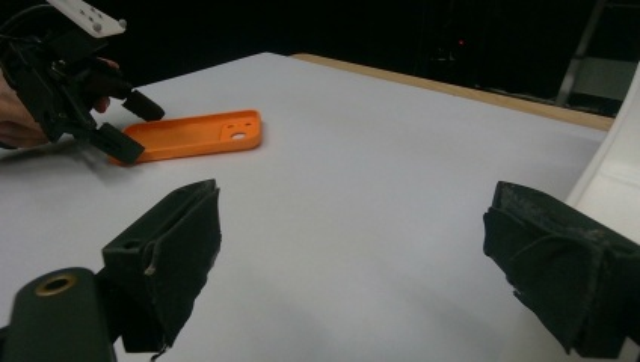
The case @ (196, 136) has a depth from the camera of 365mm.
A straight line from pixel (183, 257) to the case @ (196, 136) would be 318mm long.
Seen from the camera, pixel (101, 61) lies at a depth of 331mm.
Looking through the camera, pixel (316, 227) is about 240mm away.
